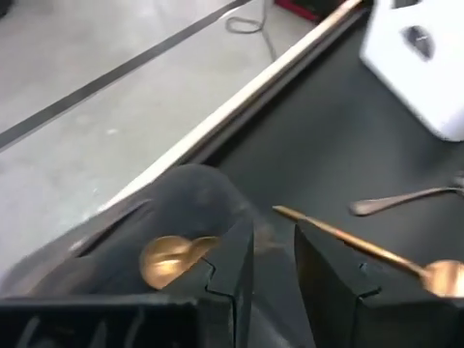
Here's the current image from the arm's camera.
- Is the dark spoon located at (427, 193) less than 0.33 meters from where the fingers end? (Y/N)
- Y.
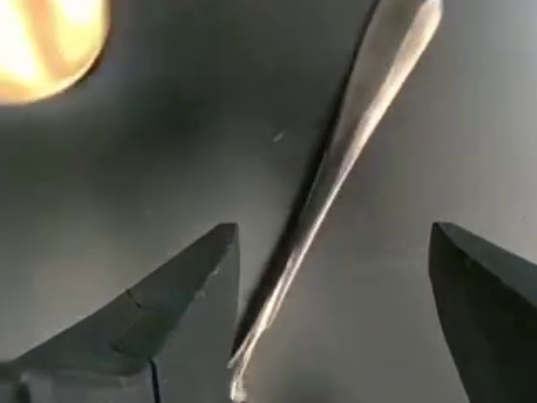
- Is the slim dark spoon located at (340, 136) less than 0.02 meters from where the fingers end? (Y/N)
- N.
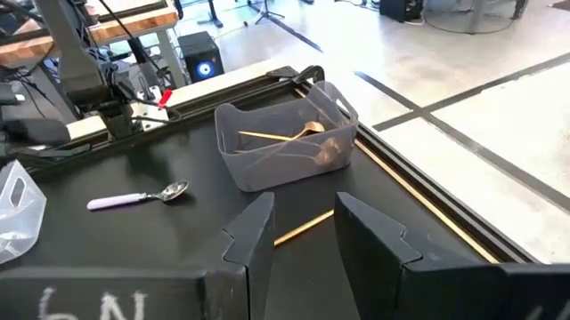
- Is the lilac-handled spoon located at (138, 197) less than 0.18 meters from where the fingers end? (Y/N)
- N.
